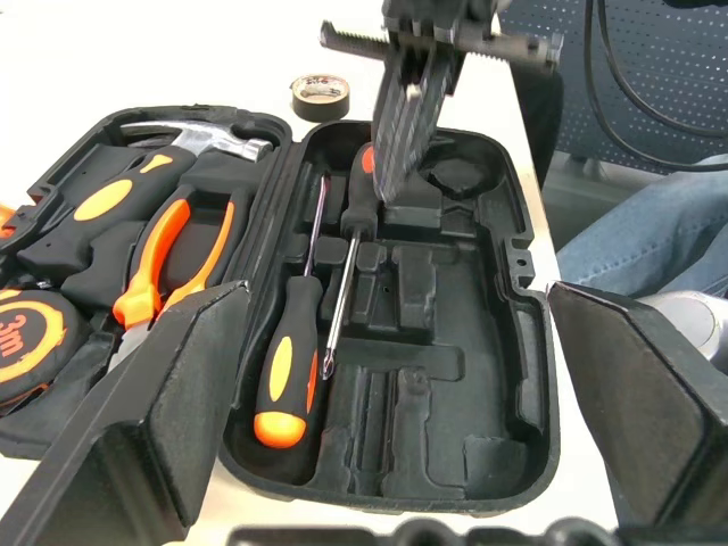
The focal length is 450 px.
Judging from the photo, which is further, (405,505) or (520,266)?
(520,266)

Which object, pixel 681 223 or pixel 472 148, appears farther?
pixel 681 223

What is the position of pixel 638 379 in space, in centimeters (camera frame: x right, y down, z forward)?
(4.4, 1.7, 7.0)

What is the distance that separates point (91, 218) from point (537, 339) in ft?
0.792

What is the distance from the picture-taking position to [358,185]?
0.280m

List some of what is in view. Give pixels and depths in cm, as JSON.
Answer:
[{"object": "orange-and-black handle", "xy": [286, 377], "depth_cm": 19.4}, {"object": "dark tape roll", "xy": [321, 93], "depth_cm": 37.7}]

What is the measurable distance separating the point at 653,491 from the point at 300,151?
0.265 metres

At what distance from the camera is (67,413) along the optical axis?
0.595ft

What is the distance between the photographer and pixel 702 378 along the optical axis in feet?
0.204

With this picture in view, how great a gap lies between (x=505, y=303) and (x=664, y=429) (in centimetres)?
16.7

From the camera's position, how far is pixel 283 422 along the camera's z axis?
0.184m

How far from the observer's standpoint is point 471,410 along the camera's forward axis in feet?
0.678

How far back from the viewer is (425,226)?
0.270 meters

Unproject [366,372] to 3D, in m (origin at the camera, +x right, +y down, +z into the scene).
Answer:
(0.003, 0.048, 0.211)

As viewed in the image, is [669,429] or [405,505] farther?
[405,505]

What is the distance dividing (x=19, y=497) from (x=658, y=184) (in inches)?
42.68

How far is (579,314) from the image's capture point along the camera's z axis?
0.090 m

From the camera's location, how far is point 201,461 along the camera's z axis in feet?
0.239
